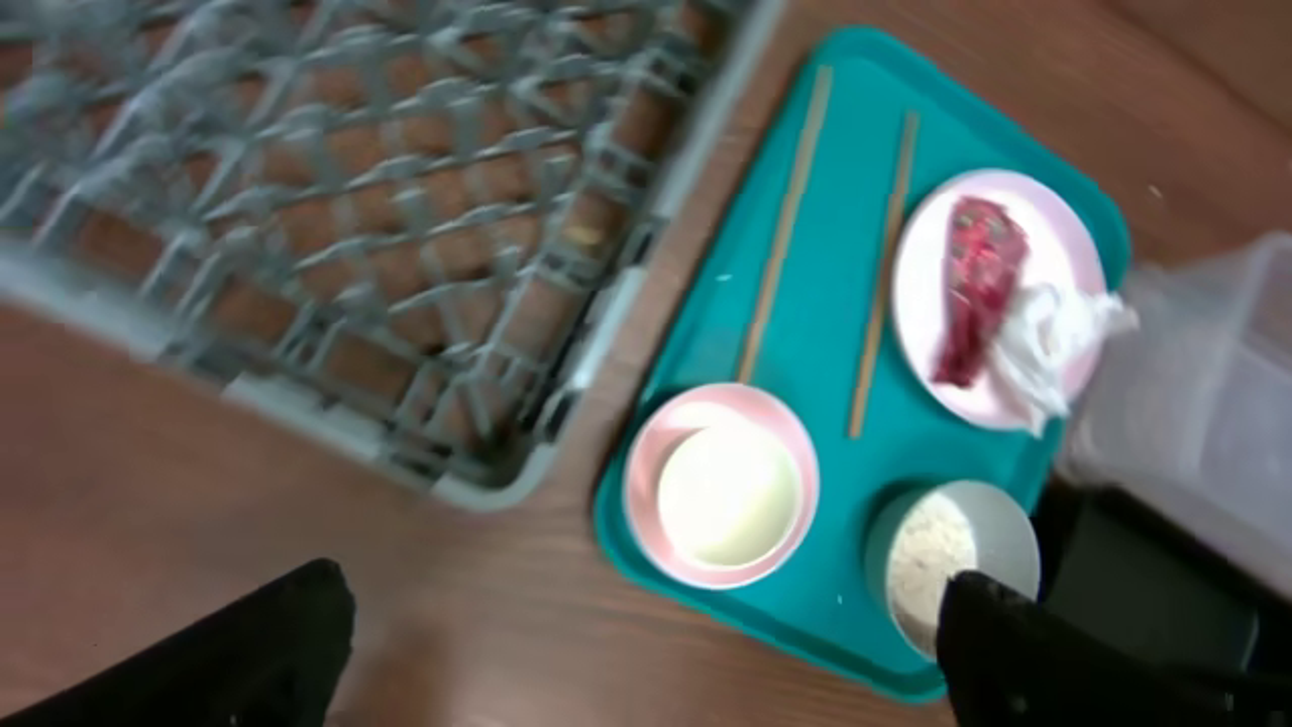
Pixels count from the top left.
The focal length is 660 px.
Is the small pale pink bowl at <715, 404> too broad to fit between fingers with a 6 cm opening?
Yep
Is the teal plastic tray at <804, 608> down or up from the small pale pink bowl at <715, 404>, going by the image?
Down
